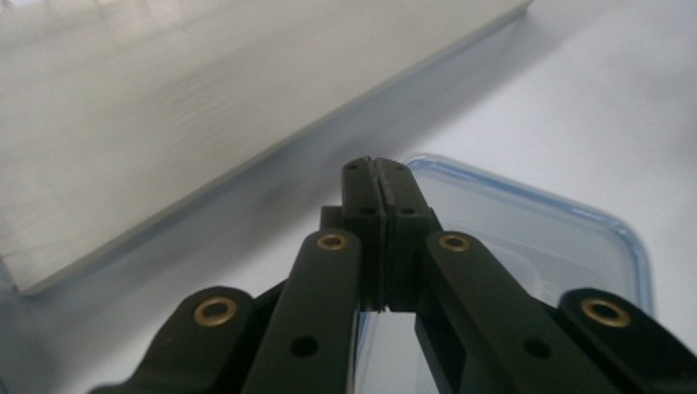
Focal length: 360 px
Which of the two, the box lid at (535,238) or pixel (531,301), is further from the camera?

the box lid at (535,238)

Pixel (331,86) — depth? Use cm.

approximately 22.4 centimetres

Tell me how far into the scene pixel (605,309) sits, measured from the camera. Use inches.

approximately 2.5 inches

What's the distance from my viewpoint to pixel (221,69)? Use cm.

approximately 21.4 centimetres

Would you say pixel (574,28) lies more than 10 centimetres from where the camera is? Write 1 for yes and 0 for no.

1

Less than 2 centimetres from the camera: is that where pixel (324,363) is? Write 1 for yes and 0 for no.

0

